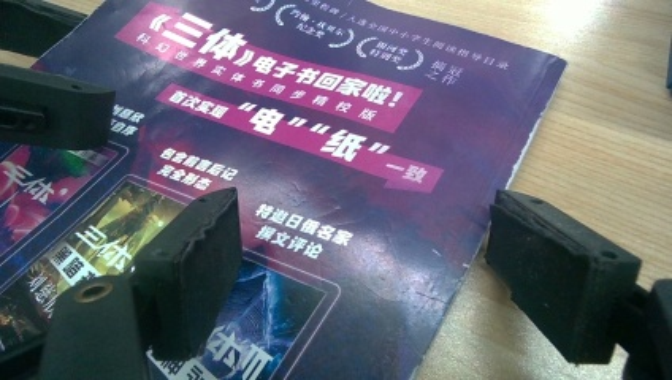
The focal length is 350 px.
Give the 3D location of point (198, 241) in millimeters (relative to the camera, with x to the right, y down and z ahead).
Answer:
(-25, 9, 63)

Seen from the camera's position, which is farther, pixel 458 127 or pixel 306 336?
pixel 458 127

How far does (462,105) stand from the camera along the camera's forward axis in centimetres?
12.1

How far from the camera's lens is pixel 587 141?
11.9 centimetres

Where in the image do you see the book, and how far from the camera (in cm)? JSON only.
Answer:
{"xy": [317, 119], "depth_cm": 12.4}

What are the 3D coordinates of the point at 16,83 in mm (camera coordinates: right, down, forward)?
(-96, -32, 103)

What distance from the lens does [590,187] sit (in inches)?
4.33

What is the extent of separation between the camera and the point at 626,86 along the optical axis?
130 mm

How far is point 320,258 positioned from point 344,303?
1.4 centimetres

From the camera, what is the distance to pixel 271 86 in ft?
0.443

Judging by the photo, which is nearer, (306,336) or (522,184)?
(306,336)

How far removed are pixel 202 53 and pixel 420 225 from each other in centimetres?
11.6

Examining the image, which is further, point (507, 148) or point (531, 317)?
point (507, 148)

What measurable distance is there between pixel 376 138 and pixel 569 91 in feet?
0.264

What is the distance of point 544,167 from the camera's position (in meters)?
0.115

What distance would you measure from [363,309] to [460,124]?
0.070 meters

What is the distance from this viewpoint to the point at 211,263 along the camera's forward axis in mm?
69

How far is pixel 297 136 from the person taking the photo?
4.76 inches
